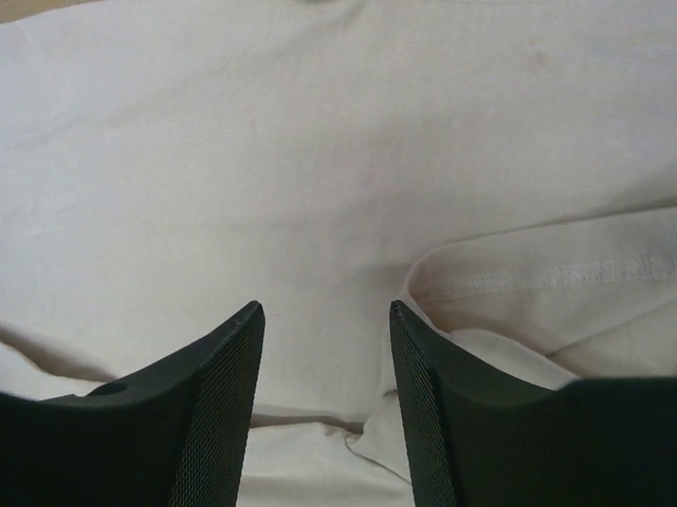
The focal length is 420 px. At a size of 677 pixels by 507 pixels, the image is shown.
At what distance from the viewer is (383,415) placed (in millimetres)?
200

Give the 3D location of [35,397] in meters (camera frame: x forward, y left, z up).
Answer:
(0.298, 0.222, -0.103)

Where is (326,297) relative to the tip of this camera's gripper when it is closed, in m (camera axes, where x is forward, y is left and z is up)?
(0.051, 0.001, 0.000)

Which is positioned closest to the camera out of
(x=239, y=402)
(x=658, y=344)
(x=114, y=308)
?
(x=239, y=402)

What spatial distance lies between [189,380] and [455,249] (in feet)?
0.406

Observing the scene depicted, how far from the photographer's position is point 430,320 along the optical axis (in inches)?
7.27

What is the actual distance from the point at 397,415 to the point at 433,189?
0.107 m

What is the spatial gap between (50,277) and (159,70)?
15.7cm

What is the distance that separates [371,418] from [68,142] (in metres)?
0.232

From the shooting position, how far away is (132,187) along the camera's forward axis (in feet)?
0.756

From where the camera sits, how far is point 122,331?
0.254 meters

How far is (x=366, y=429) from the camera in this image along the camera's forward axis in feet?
0.673

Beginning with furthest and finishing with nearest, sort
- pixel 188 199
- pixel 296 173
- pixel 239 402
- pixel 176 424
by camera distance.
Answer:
pixel 188 199, pixel 296 173, pixel 239 402, pixel 176 424

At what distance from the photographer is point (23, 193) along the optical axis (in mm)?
263

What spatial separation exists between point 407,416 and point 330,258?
0.303 feet

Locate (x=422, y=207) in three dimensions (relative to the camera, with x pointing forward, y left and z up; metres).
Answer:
(0.176, -0.034, 0.020)

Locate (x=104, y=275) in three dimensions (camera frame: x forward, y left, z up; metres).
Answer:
(0.250, 0.144, -0.012)

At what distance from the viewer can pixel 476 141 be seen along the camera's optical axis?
6.47 inches

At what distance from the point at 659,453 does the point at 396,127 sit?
0.159 m

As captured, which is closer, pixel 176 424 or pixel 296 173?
pixel 176 424

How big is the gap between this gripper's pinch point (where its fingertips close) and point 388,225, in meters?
0.054

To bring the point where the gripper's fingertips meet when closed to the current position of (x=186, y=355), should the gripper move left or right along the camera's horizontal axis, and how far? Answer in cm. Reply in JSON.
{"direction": "left", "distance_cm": 3.0}

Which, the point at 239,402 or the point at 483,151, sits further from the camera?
the point at 483,151

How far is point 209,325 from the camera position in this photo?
0.228 metres

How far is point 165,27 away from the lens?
0.671 feet

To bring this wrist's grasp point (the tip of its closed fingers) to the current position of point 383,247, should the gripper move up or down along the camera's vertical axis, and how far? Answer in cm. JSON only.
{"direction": "up", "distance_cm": 2.3}

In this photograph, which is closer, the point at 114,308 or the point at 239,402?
the point at 239,402
